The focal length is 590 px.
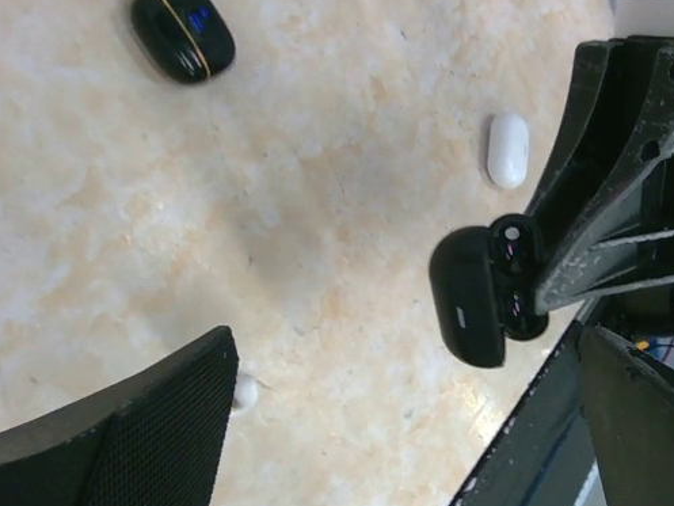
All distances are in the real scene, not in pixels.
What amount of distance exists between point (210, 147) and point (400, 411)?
21.2 cm

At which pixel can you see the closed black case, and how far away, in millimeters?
(182,30), 313 millimeters

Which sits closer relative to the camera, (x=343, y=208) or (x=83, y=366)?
(x=83, y=366)

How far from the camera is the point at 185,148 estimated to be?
0.331m

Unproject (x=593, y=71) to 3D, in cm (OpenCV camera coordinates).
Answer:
(11.7, -8.3, 25.7)

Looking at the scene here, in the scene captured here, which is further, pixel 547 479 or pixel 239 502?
pixel 547 479

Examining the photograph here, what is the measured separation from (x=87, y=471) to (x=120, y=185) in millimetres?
246

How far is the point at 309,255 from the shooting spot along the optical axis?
1.217 ft

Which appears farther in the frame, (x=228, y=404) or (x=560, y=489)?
(x=560, y=489)

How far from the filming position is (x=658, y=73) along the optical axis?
229 millimetres

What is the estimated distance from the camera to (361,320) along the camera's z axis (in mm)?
390

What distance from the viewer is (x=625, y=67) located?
0.835 feet

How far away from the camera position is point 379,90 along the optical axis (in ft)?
1.394

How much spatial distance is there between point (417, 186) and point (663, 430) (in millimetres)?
353

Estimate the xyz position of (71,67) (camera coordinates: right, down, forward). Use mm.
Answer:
(-127, -90, 302)

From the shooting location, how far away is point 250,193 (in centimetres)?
35.2

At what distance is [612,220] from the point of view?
243mm

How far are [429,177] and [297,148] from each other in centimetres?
11.9
